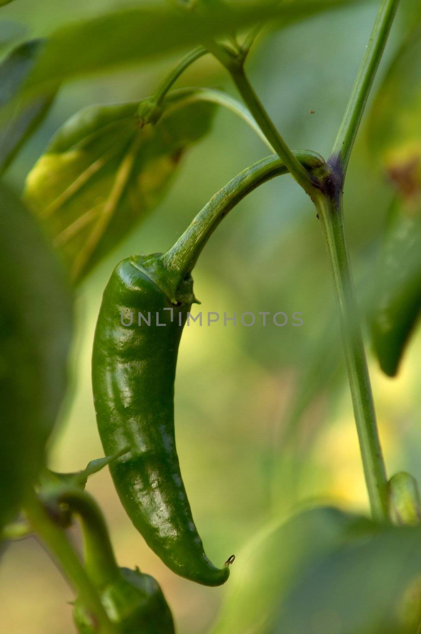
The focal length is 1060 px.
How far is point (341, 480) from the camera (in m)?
0.340
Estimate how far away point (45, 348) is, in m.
0.175
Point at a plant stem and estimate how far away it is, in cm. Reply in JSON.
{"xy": [354, 355], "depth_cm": 21.8}
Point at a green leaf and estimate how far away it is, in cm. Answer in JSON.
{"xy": [109, 175], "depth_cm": 29.5}
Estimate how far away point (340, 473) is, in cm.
34.1
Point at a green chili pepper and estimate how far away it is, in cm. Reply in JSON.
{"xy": [153, 382], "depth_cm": 22.2}
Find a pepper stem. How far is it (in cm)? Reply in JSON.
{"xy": [223, 206], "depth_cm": 22.2}
